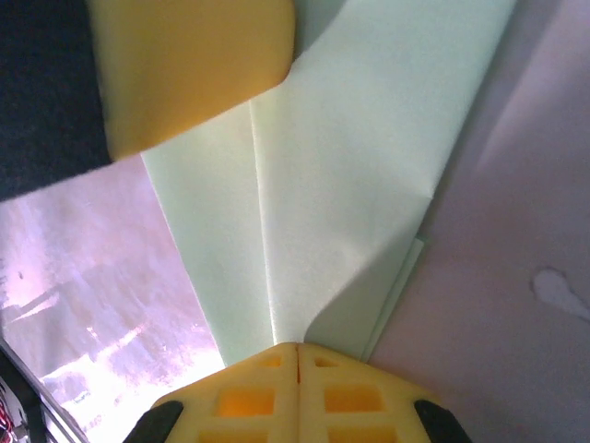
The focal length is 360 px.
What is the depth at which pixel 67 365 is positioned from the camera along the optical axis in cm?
20.9

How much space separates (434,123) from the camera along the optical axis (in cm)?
6.1

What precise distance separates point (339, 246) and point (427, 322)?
23 millimetres

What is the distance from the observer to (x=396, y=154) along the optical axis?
0.07 meters

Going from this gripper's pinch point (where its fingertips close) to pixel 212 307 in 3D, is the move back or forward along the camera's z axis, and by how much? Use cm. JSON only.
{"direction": "forward", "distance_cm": 1.8}

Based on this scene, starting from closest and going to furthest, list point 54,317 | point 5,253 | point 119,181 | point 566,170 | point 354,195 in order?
point 566,170
point 354,195
point 119,181
point 54,317
point 5,253

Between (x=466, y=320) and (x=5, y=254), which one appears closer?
(x=466, y=320)

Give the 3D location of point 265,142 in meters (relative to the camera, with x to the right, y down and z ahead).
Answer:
(-0.007, -0.019, 0.082)

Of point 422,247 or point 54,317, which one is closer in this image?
point 422,247

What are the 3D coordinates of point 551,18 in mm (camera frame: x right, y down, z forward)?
(35, -28, 49)

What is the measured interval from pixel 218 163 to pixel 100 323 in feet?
0.38

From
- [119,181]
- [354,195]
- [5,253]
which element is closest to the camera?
[354,195]

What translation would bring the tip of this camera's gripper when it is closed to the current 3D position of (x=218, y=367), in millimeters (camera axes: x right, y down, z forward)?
(-25, 11, 24)

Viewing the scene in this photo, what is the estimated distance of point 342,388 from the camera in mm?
71

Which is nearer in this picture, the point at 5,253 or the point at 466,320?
the point at 466,320

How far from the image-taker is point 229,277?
0.10 meters

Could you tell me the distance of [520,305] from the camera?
0.197 feet

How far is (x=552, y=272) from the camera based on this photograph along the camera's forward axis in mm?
56

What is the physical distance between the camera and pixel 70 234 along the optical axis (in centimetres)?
15.9

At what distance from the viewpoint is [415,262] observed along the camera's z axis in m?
0.07

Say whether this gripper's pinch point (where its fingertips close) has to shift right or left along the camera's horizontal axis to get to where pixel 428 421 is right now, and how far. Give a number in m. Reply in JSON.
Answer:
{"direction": "right", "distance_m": 0.021}

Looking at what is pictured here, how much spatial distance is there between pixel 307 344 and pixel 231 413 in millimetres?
25

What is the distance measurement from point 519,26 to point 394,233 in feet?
0.12

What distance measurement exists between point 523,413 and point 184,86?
79 millimetres

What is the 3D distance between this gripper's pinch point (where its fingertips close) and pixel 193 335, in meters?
0.04

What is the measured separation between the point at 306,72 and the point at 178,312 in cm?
8.9

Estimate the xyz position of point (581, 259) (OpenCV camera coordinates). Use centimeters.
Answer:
(4.3, 0.5, 5.4)
